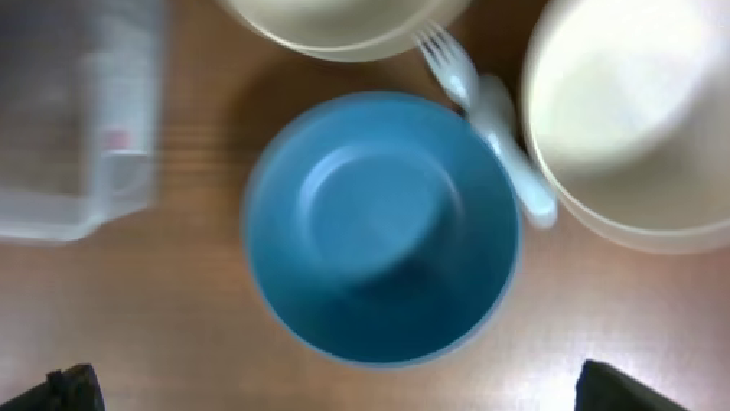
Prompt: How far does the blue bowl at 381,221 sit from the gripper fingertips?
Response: 10.4 inches

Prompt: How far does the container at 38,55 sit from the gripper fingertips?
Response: 15.6 inches

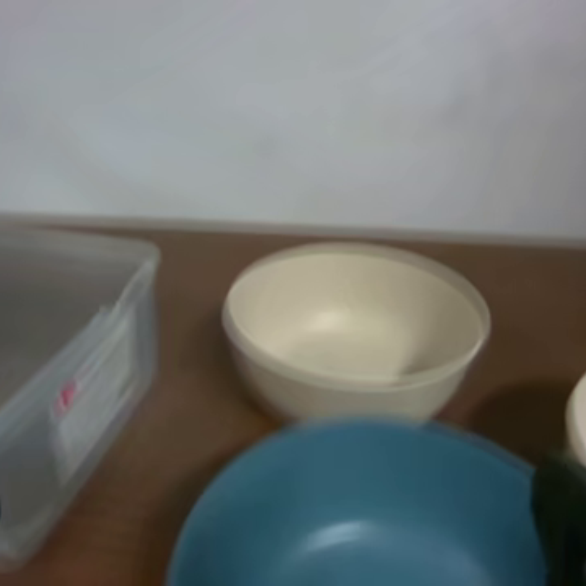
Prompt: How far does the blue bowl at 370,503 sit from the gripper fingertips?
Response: 7.6 inches

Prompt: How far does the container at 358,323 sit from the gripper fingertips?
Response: 13.8 inches

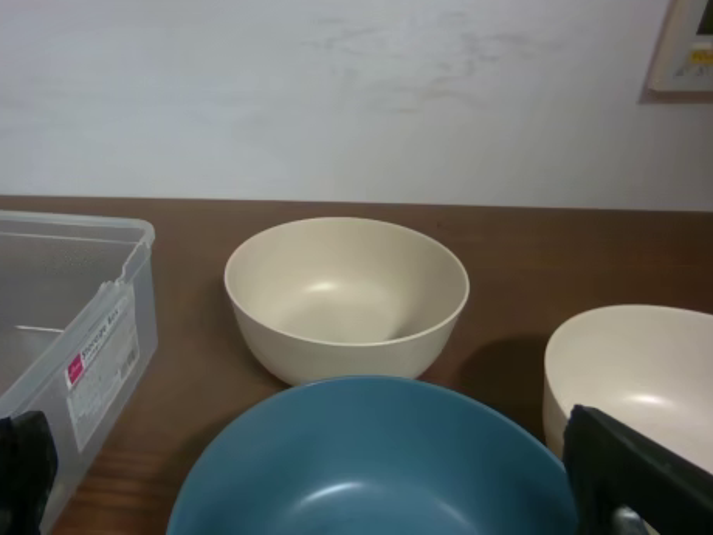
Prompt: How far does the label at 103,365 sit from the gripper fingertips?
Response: 8.7 inches

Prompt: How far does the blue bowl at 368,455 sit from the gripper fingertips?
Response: 7.4 inches

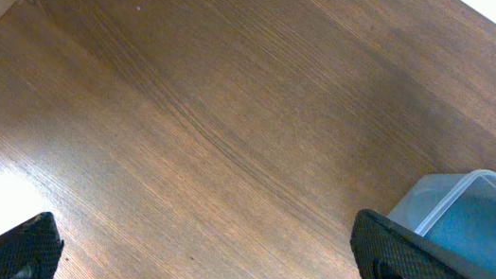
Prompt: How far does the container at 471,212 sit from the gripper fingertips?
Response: 17.6 inches

